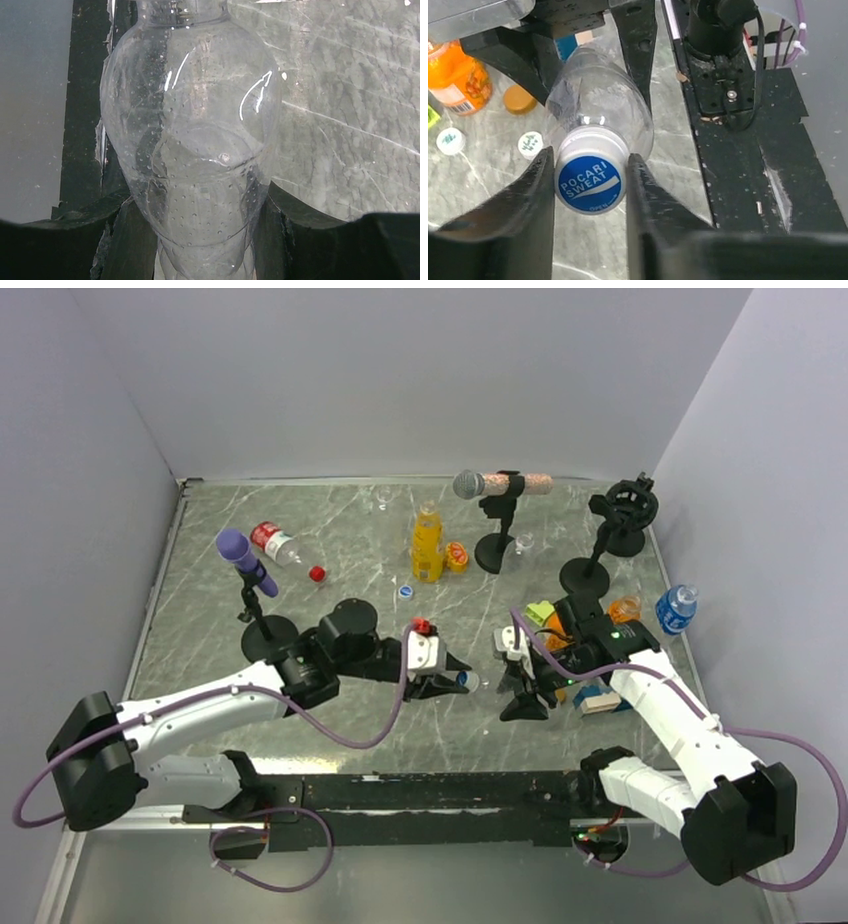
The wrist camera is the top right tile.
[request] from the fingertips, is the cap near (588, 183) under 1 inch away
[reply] yep
